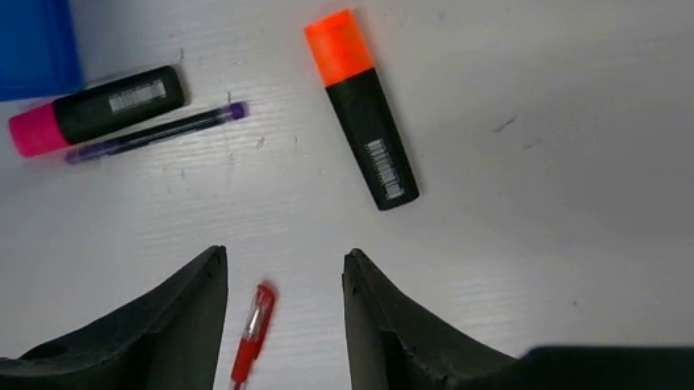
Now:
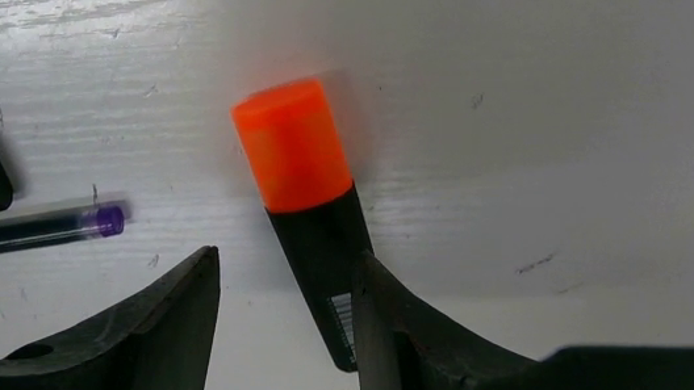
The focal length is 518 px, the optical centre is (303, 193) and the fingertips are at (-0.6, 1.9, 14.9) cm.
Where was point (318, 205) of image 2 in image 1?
[353, 76]
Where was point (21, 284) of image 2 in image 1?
[182, 165]
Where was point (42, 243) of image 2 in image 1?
[199, 127]
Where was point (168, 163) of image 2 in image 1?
[270, 74]
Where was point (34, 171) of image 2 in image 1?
[197, 84]
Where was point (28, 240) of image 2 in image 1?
[191, 126]
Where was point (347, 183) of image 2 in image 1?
[369, 65]
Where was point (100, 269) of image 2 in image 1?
[228, 151]
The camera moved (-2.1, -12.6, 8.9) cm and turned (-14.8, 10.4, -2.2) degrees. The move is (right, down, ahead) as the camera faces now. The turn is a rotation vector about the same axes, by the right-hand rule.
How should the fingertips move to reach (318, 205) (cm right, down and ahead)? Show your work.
In image 1: (353, 76)
Lens distortion: small
Without the rotation = (353, 76) rotated by (14.8, -10.4, 2.2) degrees = (266, -76)
Shift in y = -76 - 205 = -281 px
Pixels from centre = -76 - 193 = -269 px
Depth = (focal length · move down - pixels from centre · move ahead) / shift = (518 · (-12.6) - (-269) · 8.9) / (-281) = (-6526.8 - (-2394.1)) / (-281) = -4132.7 / (-281) = 14.7 cm
Right of the camera = (x - centre x) · depth / focal length = (318 - 303) · 14.7 / 518 = 0.4 cm
Down from the camera = (y - centre y) · depth / focal length = (205 - 193) · 14.7 / 518 = 0.3 cm
Offset = (right, down, depth) - fingertips = (0.4, 0.3, 14.7) - (-0.6, 1.9, 14.9) = (1.0, -1.6, -0.2) cm
Between the fingers? maybe
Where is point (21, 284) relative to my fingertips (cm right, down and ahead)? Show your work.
In image 1: (182, 165)
Lens distortion: small
Without the rotation = (182, 165) rotated by (14.8, -10.4, 2.2) degrees = (71, 12)
Shift in y = 12 - 284 = -272 px
Pixels from centre = 12 - 193 = -181 px
Depth = (focal length · move down - pixels from centre · move ahead) / shift = (518 · (-12.6) - (-181) · 8.9) / (-272) = (-6526.8 - (-1610.9)) / (-272) = -4915.9 / (-272) = 18.1 cm
Right of the camera = (x - centre x) · depth / focal length = (21 - 303) · 18.1 / 518 = -9.9 cm
Down from the camera = (y - centre y) · depth / focal length = (284 - 193) · 18.1 / 518 = 3.2 cm
Offset = (right, down, depth) - fingertips = (-9.9, 3.2, 18.1) - (-0.6, 1.9, 14.9) = (-9.3, 1.3, 3.2) cm
Between the fingers? no
